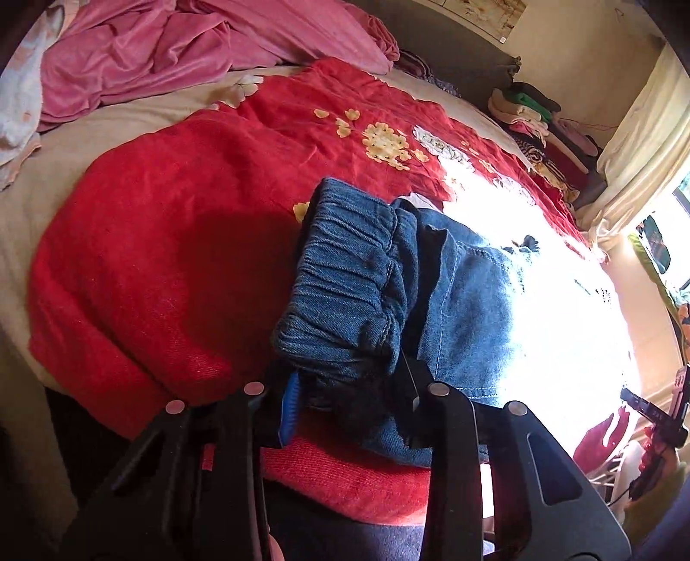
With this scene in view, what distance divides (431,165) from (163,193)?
0.279m

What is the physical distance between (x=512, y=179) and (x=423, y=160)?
271 millimetres

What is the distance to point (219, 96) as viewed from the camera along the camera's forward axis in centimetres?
24.6

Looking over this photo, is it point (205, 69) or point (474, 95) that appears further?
point (474, 95)

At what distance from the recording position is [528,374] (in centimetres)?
15.1

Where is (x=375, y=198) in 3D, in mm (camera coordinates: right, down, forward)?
(14, -35, 115)

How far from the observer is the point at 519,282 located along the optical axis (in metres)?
0.174

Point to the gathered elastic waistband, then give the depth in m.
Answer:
(345, 294), 0.093 m

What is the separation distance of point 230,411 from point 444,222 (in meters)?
0.161

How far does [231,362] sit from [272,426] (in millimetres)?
45

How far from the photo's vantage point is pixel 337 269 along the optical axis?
9.6cm

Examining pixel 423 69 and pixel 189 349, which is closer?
pixel 189 349

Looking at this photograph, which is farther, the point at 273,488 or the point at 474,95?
the point at 474,95

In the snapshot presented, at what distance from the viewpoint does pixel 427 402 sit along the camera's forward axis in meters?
0.072

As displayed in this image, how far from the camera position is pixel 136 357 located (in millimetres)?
84

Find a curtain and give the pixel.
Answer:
[647,143]

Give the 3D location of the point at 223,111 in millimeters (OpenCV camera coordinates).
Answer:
(-132, -179, 229)

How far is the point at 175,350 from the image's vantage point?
0.093 meters

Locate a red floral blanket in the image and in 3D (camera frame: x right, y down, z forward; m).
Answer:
(151, 268), at (-0.095, -0.004, 0.106)

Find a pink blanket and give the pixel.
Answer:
(173, 48)

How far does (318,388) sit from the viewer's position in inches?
3.64
